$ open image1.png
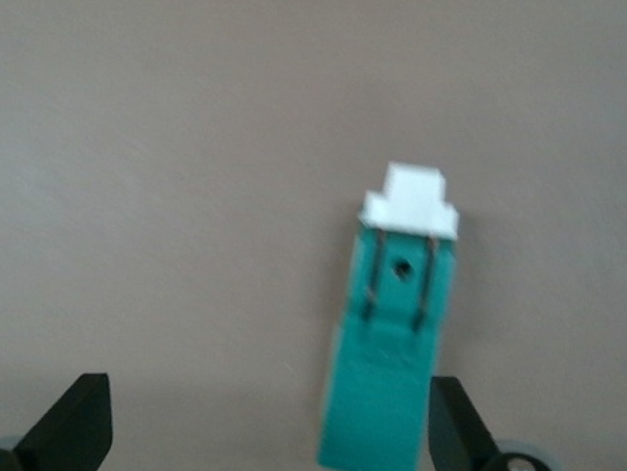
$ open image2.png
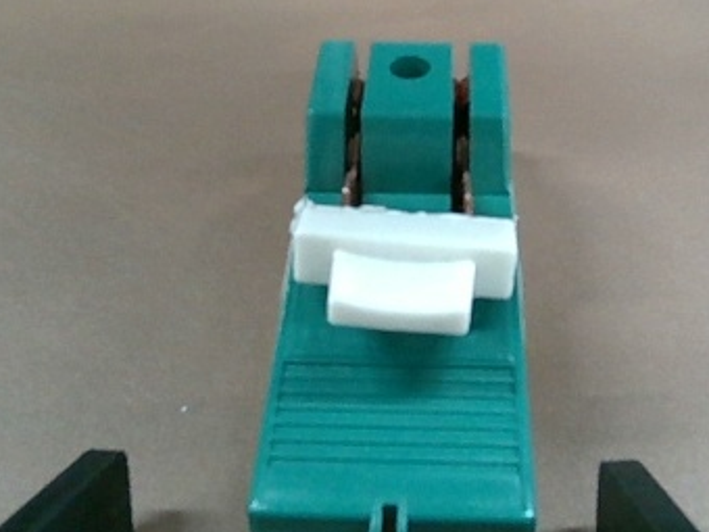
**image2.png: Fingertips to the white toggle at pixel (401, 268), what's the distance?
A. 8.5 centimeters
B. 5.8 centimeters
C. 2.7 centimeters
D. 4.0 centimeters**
B. 5.8 centimeters

